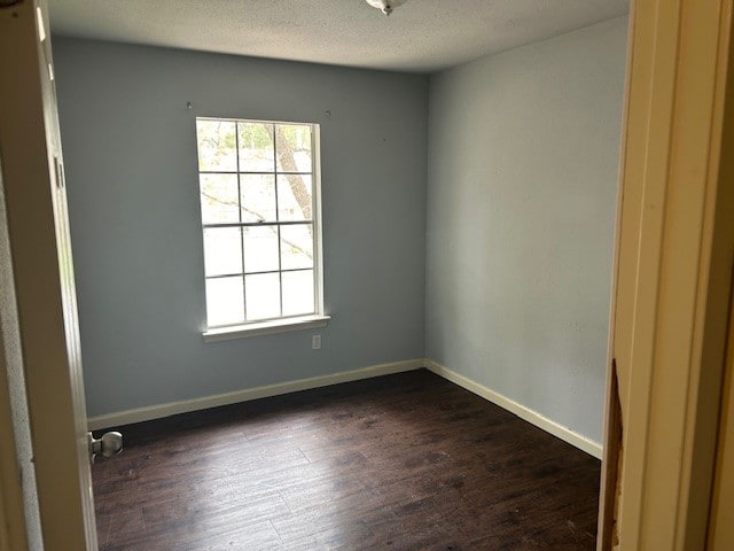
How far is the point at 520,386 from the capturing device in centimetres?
361

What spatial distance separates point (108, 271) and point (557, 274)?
2781 millimetres

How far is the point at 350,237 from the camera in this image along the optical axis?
13.4ft

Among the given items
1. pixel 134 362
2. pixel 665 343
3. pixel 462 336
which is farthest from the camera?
pixel 462 336

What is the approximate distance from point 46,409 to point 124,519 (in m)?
2.21

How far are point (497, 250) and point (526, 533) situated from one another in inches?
73.2

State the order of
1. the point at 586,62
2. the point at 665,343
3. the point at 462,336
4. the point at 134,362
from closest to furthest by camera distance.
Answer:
the point at 665,343 < the point at 586,62 < the point at 134,362 < the point at 462,336

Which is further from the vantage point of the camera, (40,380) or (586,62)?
(586,62)

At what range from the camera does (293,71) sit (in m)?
3.70

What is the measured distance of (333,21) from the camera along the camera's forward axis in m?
2.77

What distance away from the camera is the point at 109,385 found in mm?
3426

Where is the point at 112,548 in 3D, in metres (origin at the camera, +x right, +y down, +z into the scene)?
(-1.10, 1.18, 2.30)

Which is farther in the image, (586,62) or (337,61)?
(337,61)

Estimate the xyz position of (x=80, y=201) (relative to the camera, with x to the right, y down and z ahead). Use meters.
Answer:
(-1.72, -0.44, 3.20)

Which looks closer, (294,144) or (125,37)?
(125,37)

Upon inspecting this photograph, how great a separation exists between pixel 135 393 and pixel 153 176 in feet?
4.66

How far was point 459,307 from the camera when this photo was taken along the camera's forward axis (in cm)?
414

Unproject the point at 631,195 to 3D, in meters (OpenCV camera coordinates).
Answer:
(0.33, -0.10, 0.67)

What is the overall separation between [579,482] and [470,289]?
158 centimetres

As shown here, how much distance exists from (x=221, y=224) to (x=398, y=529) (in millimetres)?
2255

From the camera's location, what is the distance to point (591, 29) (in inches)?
113

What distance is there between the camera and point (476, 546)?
230 cm

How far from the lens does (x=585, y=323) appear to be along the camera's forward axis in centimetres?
308
